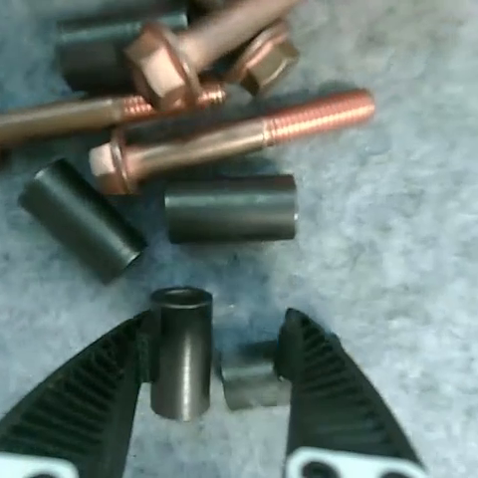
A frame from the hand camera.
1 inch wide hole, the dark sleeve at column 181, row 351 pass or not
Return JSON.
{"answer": true}
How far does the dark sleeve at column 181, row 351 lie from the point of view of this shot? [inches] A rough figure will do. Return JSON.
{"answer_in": 4}
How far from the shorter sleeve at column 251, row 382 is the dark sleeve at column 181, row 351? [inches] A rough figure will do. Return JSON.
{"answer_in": 1}
